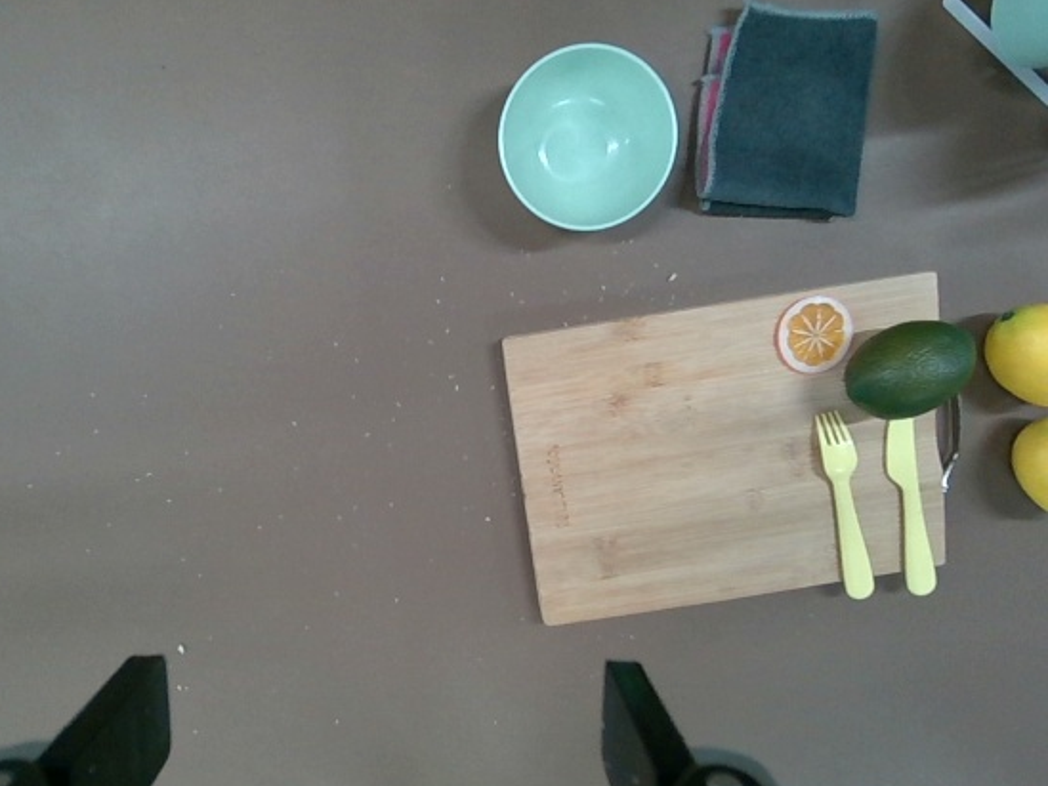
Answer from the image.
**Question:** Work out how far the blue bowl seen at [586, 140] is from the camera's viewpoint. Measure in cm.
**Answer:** 52.6 cm

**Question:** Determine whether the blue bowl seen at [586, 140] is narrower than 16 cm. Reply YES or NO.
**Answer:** YES

